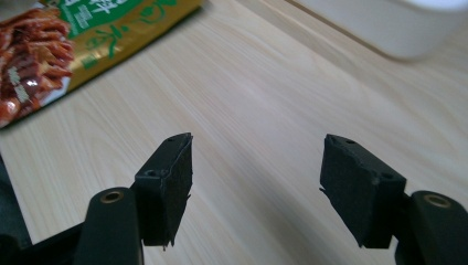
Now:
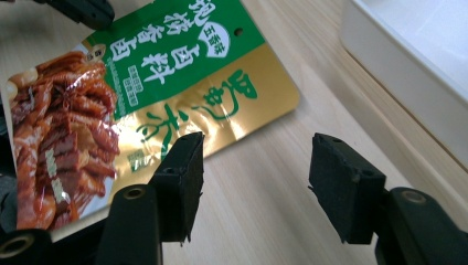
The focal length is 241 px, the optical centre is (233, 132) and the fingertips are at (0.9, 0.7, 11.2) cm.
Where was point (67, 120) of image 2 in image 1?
[28, 47]
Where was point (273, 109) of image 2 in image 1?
[187, 7]
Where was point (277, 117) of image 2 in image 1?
[189, 12]
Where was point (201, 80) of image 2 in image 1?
[137, 5]
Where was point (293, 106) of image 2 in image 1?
[198, 3]
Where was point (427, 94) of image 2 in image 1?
out of view
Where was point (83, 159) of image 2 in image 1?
[43, 68]
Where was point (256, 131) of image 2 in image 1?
[177, 25]
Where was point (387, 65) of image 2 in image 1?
out of view
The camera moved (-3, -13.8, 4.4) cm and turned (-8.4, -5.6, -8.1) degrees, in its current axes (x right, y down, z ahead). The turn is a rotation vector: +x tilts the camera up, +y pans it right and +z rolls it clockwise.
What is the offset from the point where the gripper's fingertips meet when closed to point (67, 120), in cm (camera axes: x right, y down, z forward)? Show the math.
In image 1: (28, 47)
Lens distortion: small
With the camera's turn undone = (28, 47) rotated by (8.4, 5.6, 8.1) degrees = (69, -14)
Parallax in y = -14 - 120 = -134 px
Pixels from centre = -14 - 132 = -146 px
Depth = (focal length * move down - pixels from centre * move ahead) / parallax = (241 * (-13.8) - (-146) * 4.4) / (-134) = (-3325.8 - (-642.4)) / (-134) = -2683.4 / (-134) = 20.0 cm
Right of the camera: about -13.9 cm
Down from the camera: about -1.0 cm
Offset = (right, down, depth) - fingertips = (-13.9, -1.0, 20.0) - (0.9, 0.7, 11.2) = (-14.8, -1.7, 8.8) cm
Between the fingers? no
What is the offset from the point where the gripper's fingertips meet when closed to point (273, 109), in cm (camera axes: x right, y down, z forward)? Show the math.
In image 1: (187, 7)
Lens distortion: small
With the camera's turn undone = (187, 7) rotated by (8.4, 5.6, 8.1) degrees = (230, -44)
Parallax in y = -44 - 109 = -153 px
Pixels from centre = -44 - 132 = -176 px
Depth = (focal length * move down - pixels from centre * move ahead) / parallax = (241 * (-13.8) - (-176) * 4.4) / (-153) = (-3325.8 - (-774.4)) / (-153) = -2551.4 / (-153) = 16.7 cm
Right of the camera = (x - centre x) * depth / focal length = (273 - 233) * 16.7 / 241 = 2.8 cm
Down from the camera = (y - centre y) * depth / focal length = (109 - 132) * 16.7 / 241 = -1.6 cm
Offset = (right, down, depth) - fingertips = (2.8, -1.6, 16.7) - (0.9, 0.7, 11.2) = (1.9, -2.3, 5.5) cm
Between the fingers? no
